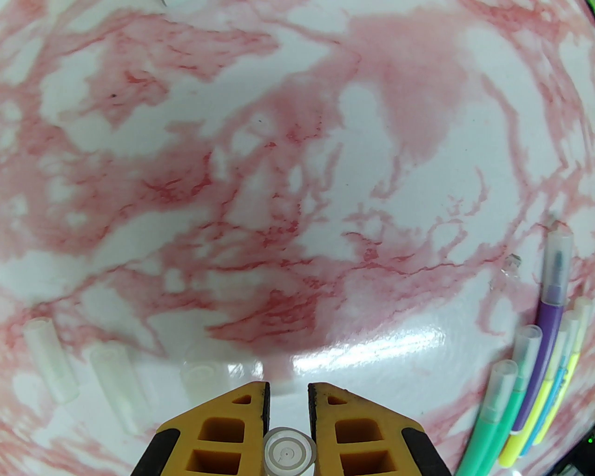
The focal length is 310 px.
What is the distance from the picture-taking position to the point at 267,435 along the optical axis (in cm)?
6.3

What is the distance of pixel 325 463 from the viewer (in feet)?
0.175

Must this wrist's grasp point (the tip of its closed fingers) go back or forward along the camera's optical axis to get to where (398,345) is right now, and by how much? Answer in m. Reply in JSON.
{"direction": "forward", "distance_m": 0.021}

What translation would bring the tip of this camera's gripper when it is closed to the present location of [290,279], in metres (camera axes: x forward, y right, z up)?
(0.011, 0.006, 0.033)

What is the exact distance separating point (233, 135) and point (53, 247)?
0.078 meters

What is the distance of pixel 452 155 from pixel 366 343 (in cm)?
7.6

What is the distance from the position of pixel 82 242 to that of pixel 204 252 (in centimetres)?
4.6

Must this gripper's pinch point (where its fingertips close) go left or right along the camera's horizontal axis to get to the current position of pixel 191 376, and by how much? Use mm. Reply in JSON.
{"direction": "left", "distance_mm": 31}

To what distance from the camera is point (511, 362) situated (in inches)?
4.71

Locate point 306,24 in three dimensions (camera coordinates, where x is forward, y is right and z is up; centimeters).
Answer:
(8.6, 0.6, 7.2)

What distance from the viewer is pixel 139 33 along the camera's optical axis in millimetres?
80

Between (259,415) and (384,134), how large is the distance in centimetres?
9.1

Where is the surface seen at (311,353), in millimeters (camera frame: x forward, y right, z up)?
(109, 8, -41)

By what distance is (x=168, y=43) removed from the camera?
0.083 meters

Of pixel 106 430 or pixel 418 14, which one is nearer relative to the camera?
pixel 418 14

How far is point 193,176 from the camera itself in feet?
0.304

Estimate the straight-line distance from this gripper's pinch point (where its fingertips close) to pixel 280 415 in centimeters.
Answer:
3.4

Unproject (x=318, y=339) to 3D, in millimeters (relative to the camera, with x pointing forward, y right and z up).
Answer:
(108, 11, -35)

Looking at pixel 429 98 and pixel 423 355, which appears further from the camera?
pixel 423 355

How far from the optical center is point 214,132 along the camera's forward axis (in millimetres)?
91

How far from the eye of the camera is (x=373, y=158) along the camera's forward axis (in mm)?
97

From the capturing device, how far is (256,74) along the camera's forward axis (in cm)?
8.8

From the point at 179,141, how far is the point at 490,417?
0.192m

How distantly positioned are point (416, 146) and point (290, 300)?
6.8cm
